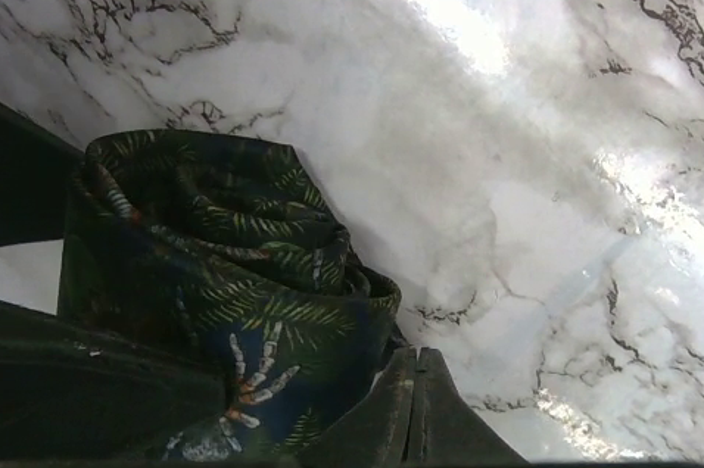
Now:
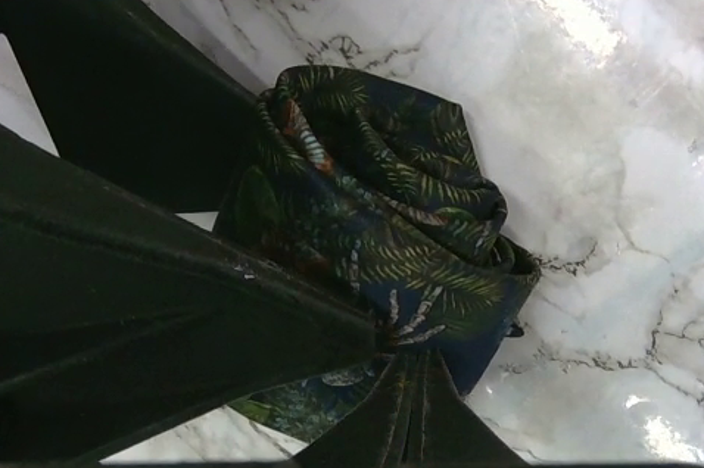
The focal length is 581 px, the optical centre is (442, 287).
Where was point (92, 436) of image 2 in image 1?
moved
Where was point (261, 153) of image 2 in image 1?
moved
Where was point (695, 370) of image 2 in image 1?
[579, 404]
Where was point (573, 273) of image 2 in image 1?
[456, 322]
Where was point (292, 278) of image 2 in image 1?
moved
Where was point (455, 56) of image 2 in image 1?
[321, 118]
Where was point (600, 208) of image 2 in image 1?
[475, 258]
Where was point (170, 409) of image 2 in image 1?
moved
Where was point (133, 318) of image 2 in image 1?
moved
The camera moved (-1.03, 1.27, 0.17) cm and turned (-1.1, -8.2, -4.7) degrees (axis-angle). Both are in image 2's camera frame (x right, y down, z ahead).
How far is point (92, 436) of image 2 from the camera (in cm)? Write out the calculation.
Same point in image 1: it moved, so can't triangulate
Depth ≈ 11.0 cm
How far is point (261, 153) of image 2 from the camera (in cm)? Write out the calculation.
Same point in image 1: it moved, so can't triangulate
Depth ≈ 13.0 cm
